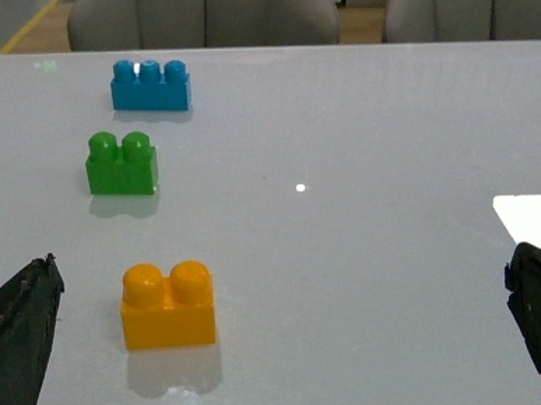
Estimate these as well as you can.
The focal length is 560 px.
Reading the image line by line, starting at the top like a page of text, which of the blue three-stud brick at column 148, row 84 or the green two-stud brick at column 122, row 166 comes later? Answer: The green two-stud brick
If the image is revealed gradually from the bottom up, which of the yellow block at column 169, row 305 or the blue three-stud brick at column 148, row 84 appears last? Answer: The blue three-stud brick
If a torch held at the camera lights two identical objects, which ends up lit more strongly, the blue three-stud brick at column 148, row 84 or the yellow block at column 169, row 305? Answer: The yellow block
